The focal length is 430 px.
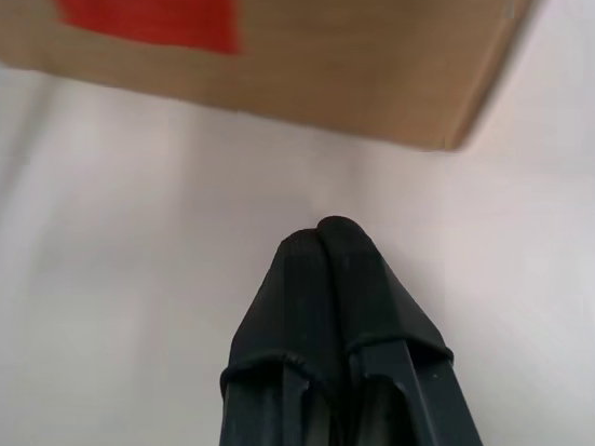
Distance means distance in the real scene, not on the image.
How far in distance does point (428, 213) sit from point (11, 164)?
118 mm

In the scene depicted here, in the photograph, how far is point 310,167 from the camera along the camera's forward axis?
0.379 ft

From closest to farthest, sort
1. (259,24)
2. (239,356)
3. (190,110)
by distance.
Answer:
(239,356) < (259,24) < (190,110)

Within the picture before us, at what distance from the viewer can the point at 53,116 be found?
0.406ft

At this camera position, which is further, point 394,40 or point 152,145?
point 152,145

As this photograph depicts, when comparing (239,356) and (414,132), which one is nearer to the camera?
(239,356)

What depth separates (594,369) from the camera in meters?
0.103

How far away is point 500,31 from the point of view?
8.1 centimetres

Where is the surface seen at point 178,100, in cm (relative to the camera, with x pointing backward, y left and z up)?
(-12.3, 3.5, 3.6)

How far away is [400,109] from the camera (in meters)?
0.103

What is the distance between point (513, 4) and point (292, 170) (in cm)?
6.3

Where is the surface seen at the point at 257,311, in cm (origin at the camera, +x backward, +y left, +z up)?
(-6.6, 0.6, -1.4)

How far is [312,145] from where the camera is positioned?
0.118m

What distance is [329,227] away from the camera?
0.085 meters

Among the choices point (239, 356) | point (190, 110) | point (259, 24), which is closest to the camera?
point (239, 356)

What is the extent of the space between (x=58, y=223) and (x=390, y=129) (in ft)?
0.298

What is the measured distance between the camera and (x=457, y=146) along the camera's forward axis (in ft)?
0.382

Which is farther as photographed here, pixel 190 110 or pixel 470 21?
pixel 190 110

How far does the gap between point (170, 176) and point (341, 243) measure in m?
0.059

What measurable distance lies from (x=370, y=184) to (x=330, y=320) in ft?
0.184

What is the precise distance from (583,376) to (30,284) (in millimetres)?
139

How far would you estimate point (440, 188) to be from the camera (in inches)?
4.53

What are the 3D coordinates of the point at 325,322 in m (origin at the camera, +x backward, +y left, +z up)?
(-0.064, -0.004, -0.015)
